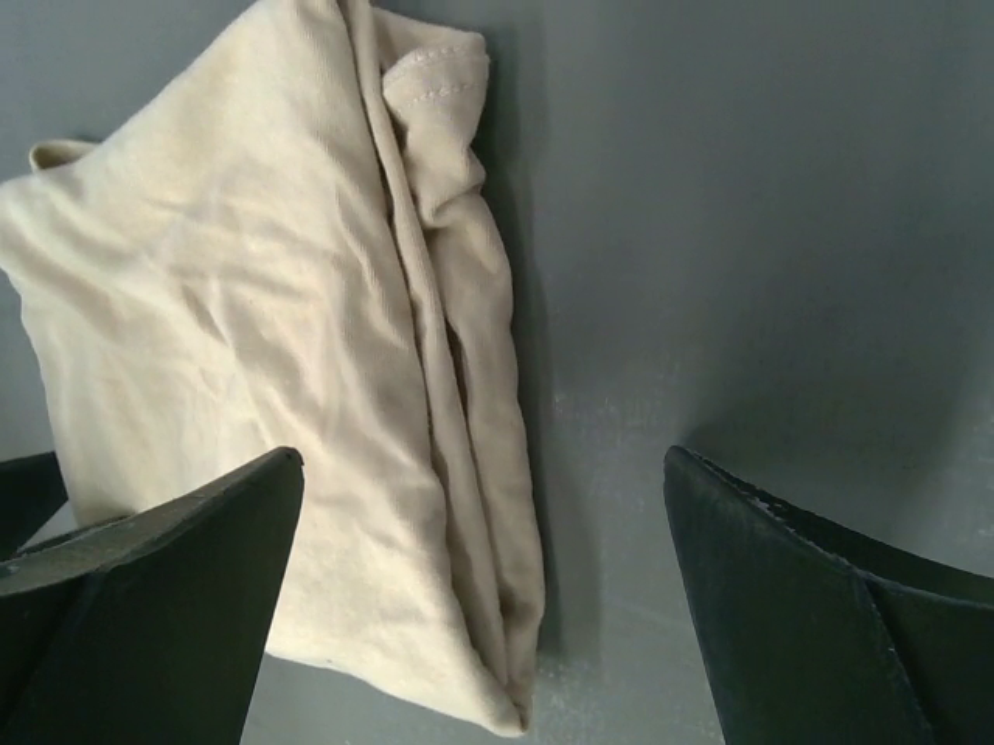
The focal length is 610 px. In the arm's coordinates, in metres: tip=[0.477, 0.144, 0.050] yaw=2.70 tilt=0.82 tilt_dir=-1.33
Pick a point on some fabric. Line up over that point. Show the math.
Fabric: at (264, 270)
Where the gripper would land: (527, 434)
Gap right in the image ≈ -0.074 m
Gap up in the image ≈ 0.042 m
Image right, in the arm's axes = (cos(yaw), sin(yaw)) = (cos(2.70), sin(2.70)) = (-0.904, 0.427)
Image up, in the arm's axes = (-sin(yaw), cos(yaw)) = (-0.427, -0.904)
Move = gap right × image right + gap up × image up = -0.074 × (-0.904, 0.427) + 0.042 × (-0.427, -0.904) = (0.049, -0.070) m
New position = tip + move = (0.477, 0.144) + (0.049, -0.070) = (0.526, 0.074) m
Length of the move = √(0.049² + (-0.070)²) = 0.085 m
Already lined up (within 0.02 m)? 0.085 ≥ 0.02, so no
